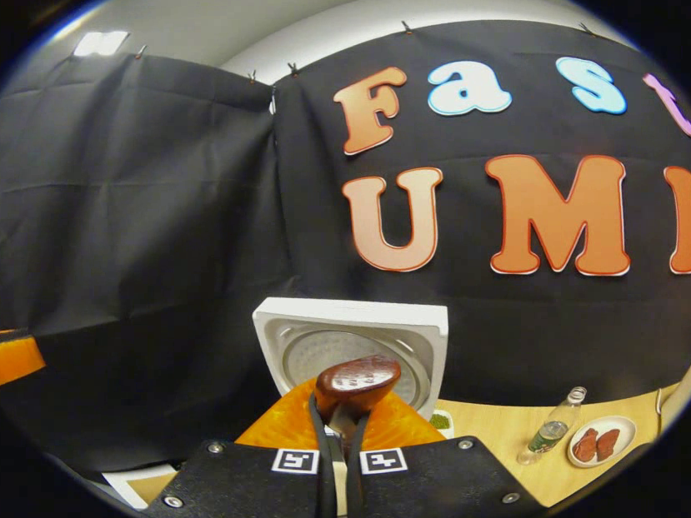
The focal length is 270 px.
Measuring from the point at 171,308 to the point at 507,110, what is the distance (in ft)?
3.561

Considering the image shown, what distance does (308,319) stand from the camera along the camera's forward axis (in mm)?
276

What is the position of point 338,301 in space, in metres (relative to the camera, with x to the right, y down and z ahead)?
(-0.007, 0.055, 0.299)

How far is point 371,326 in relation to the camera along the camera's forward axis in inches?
10.20

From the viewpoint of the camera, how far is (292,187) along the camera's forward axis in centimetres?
97.7

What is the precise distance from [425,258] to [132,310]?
0.792 m

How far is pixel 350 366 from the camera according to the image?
0.106 metres

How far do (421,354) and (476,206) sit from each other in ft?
1.651

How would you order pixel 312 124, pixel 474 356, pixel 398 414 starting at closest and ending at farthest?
pixel 398 414
pixel 474 356
pixel 312 124

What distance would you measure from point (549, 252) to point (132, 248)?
1031 mm

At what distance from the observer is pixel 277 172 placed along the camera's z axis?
99.5cm

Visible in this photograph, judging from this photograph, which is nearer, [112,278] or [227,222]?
[112,278]

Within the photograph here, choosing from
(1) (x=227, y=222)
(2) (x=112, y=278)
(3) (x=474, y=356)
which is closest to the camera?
(2) (x=112, y=278)

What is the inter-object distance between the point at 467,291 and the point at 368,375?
24.46 inches

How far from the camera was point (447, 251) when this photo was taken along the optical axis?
663mm

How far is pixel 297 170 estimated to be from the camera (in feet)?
3.118

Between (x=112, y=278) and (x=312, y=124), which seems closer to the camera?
(x=112, y=278)

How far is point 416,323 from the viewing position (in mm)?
237

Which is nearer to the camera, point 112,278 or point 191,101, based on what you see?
point 112,278

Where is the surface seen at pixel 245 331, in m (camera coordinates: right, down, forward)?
(-0.323, 0.270, 0.802)

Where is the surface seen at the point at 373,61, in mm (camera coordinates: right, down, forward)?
(106, -794, 700)

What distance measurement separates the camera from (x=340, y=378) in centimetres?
9.9

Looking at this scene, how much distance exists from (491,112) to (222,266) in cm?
92.8
